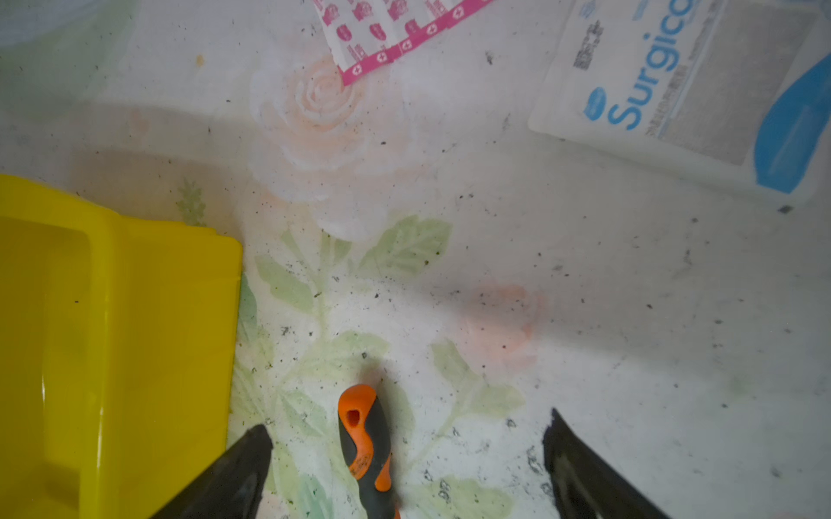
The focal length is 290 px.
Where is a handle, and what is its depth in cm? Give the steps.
Location: (362, 422)
Endpoints: (343, 456), (390, 450)
Apparent size = √((390 - 343)² + (456 - 450)²) = 47 px
Real size ≈ 2.4 cm
Distance = focal length · real size / apparent size = 290 · 2.4 / 47 = 14.8 cm
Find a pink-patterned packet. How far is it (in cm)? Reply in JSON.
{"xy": [373, 31], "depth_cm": 15.0}
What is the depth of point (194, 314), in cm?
14.7
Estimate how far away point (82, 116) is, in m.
0.198
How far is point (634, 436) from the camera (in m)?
0.139
